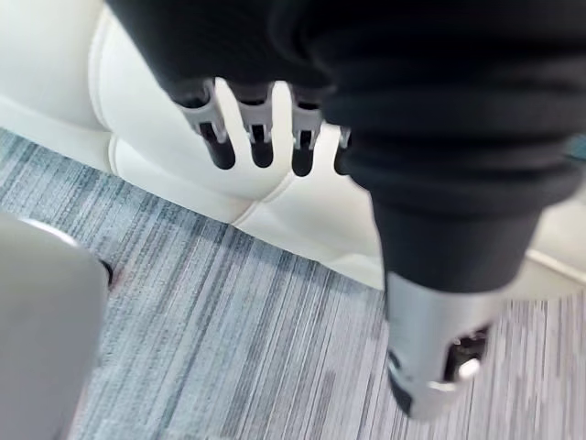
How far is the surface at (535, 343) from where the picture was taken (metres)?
1.028 m.
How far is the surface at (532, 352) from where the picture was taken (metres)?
1.012 m.
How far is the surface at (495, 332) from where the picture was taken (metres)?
0.954 m.
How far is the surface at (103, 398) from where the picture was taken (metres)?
0.508 m.
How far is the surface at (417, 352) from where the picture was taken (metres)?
0.065 m.
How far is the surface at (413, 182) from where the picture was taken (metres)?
0.048 m.
